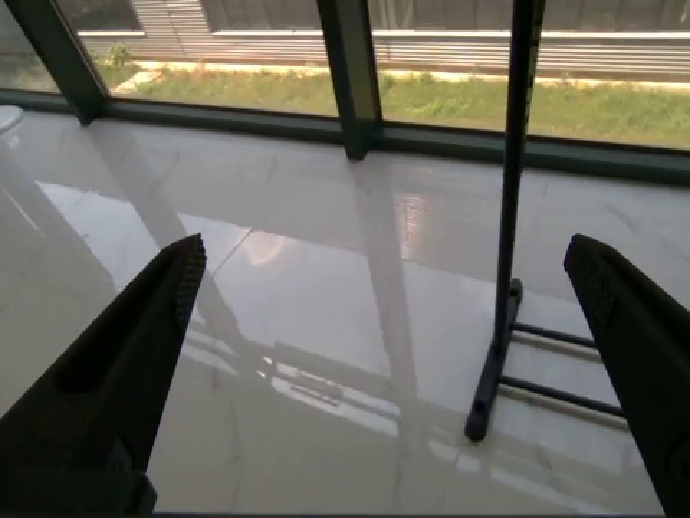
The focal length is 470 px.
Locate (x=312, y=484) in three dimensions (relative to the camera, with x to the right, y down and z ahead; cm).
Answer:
(-4.6, 32.4, 67.5)

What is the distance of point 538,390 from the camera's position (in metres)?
0.70

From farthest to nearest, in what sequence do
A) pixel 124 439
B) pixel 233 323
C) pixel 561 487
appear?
pixel 233 323, pixel 561 487, pixel 124 439

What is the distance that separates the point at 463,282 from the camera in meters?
0.85

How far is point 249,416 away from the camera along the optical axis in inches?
29.46

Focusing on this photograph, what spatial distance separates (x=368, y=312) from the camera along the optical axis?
33.04 inches

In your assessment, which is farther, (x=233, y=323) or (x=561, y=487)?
(x=233, y=323)

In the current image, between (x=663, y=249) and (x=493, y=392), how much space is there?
0.42m

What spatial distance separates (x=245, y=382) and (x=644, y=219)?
784 mm

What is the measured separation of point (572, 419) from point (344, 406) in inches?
13.27

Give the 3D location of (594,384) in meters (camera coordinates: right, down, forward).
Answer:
(0.377, 0.190, 0.708)

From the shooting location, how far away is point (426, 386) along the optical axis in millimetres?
742

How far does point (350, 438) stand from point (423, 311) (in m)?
0.25

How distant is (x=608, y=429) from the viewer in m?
0.66

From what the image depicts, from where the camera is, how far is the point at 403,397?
0.74 meters

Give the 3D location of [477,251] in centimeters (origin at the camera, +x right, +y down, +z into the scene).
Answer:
(25.2, -1.5, 89.3)

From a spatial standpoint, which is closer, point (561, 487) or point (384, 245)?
point (561, 487)

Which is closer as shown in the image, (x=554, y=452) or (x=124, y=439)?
(x=124, y=439)

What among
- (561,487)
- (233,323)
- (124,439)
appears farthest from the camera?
(233,323)

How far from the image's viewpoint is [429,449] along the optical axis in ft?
2.24

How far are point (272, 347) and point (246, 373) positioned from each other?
0.06 m

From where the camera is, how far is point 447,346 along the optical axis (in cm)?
78.0

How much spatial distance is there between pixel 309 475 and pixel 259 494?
0.08 metres
